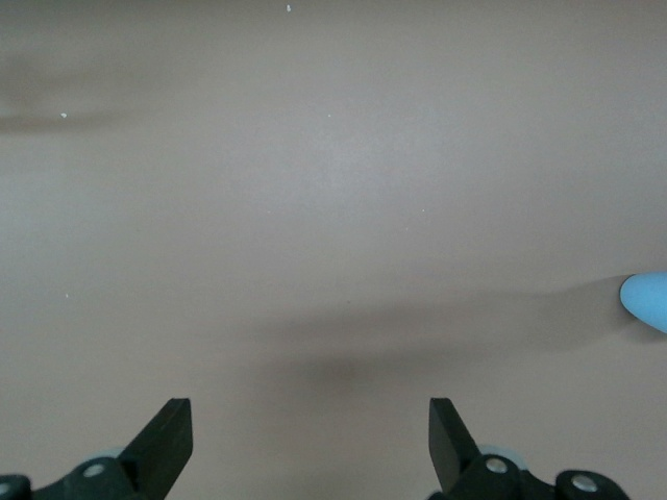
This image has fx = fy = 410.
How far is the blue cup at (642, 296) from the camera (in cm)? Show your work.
Real span ≈ 6.1 cm
Endpoints: (642, 273), (642, 322)
Apparent span = 322 - 273 = 49 px
Distance from the camera = focal length × real span / apparent span = 410 × 6.1 / 49 = 51.0 cm
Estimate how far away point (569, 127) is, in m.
0.50
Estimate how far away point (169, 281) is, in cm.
55.3
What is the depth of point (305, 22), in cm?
50.7
